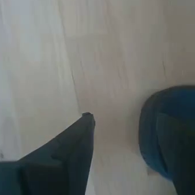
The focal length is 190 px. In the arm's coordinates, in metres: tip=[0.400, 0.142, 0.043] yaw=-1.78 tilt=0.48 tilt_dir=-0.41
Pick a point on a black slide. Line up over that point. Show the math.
Black slide: pixel (150, 129)
Going straight down, the gripper lands at: (116, 119)
Offset right in the image ≈ 0.026 m
Offset up in the image ≈ -0.008 m
Image right, in the arm's axes = (cos(yaw), sin(yaw)) = (cos(-1.78), sin(-1.78)) = (-0.208, -0.978)
Image up, in the arm's axes = (-sin(yaw), cos(yaw)) = (0.978, -0.208)
Move = offset right × image right + offset up × image up = 0.026 × (-0.208, -0.978) + (-0.008) × (0.978, -0.208) = (-0.013, -0.024) m
New position = tip + move = (0.400, 0.142) + (-0.013, -0.024) = (0.387, 0.118) m
Length of the move = √((-0.013)² + (-0.024)²) = 0.027 m
Already lined up (within 0.02 m)? 0.027 ≥ 0.02, so no
